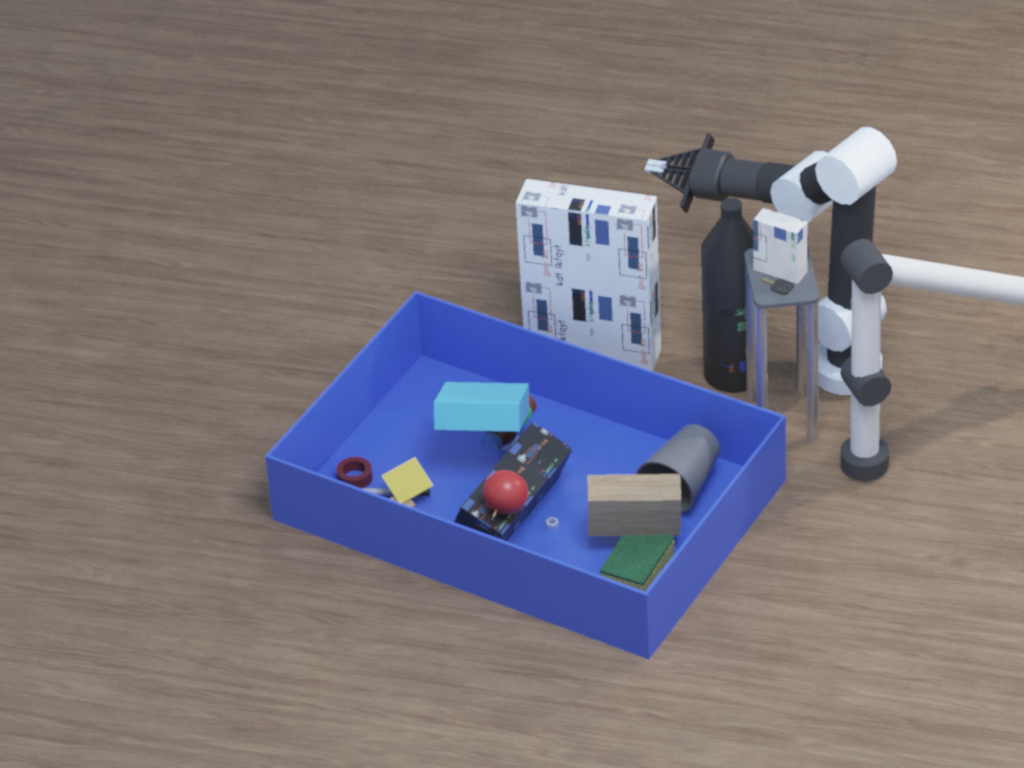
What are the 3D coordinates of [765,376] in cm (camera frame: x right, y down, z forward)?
(35.3, -1.0, 544.5)

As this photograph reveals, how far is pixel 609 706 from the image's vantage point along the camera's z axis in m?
5.160

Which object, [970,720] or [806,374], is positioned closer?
[970,720]

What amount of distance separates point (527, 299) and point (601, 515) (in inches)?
17.46

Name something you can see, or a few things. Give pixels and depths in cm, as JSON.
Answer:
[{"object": "tile", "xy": [407, 480], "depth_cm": 545.3}, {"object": "key", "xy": [780, 285], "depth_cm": 537.6}]

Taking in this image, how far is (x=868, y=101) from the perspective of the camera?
613.1 centimetres

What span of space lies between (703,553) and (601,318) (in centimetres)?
48.8

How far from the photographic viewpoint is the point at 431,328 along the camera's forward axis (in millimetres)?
5668

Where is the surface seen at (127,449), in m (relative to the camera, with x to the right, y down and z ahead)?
(-0.551, 0.094, 5.594)

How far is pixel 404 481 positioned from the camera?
17.891 feet

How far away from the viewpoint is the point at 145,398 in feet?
18.625

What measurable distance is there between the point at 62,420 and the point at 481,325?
0.623 meters

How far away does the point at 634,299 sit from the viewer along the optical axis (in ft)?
18.312

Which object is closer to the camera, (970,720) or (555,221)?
(970,720)

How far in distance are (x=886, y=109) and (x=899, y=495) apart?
0.892m

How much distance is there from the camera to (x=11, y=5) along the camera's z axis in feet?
21.142

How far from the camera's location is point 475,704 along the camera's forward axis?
16.978ft
